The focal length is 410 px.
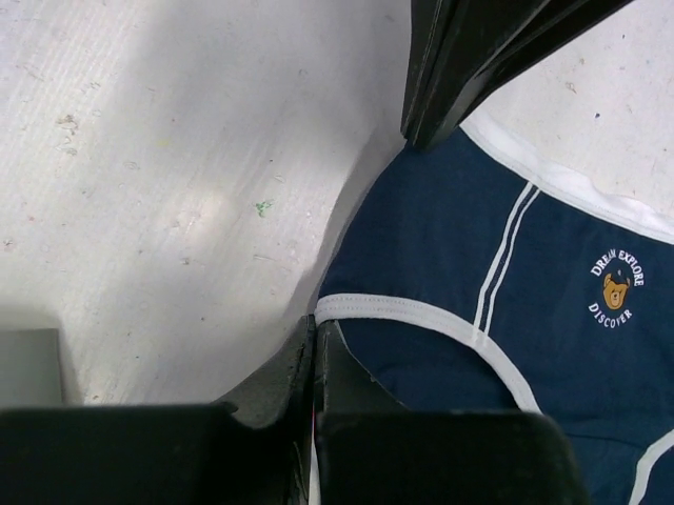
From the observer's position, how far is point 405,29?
0.559ft

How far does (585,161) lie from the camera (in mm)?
199

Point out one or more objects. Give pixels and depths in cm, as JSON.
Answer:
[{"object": "underwear", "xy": [442, 263], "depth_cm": 17.1}]

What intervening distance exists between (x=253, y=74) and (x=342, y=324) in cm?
10.0

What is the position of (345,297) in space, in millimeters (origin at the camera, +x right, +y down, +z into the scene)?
(1, 15, 154)

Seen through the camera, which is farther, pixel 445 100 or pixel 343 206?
pixel 343 206

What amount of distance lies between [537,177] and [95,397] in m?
0.200

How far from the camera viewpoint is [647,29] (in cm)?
21.2

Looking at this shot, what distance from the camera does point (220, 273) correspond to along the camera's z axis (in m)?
0.148

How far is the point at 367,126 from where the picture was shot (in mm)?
165

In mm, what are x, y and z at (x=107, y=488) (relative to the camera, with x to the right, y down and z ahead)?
(-17, 17, 30)

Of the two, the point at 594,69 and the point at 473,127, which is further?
the point at 594,69

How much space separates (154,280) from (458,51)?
119mm

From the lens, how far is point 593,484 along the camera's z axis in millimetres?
194

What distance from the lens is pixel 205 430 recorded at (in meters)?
0.032

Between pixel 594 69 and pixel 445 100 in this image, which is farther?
pixel 594 69

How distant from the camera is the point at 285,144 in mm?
155

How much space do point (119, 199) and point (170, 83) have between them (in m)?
0.044
